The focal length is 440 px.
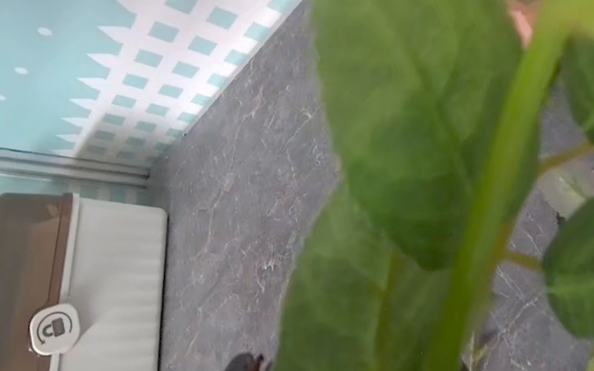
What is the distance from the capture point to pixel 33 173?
0.839 m

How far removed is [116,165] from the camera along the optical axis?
35.46 inches

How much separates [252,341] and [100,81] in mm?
413

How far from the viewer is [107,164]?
0.891 meters

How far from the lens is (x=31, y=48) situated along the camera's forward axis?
0.579m

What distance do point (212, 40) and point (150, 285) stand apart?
0.340 meters

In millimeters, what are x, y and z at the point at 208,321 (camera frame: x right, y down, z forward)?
(-101, 145, 551)

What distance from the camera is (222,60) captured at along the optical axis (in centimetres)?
61.3

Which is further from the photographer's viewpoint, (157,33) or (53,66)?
(53,66)

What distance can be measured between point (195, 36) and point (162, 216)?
0.276 metres

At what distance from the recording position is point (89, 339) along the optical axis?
61.4 cm

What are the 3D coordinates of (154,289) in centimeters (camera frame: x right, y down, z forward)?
(-20.1, 13.5, 68.0)

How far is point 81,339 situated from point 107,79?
1.059ft

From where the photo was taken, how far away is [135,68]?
62.4 cm

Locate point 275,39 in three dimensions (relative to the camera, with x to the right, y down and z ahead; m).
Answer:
(-0.022, -0.156, 0.488)

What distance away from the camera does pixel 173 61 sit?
610 mm

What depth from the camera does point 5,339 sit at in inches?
22.68

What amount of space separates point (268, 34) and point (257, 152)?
0.165 m

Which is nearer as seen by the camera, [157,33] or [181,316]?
[157,33]

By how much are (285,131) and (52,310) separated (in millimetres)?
370
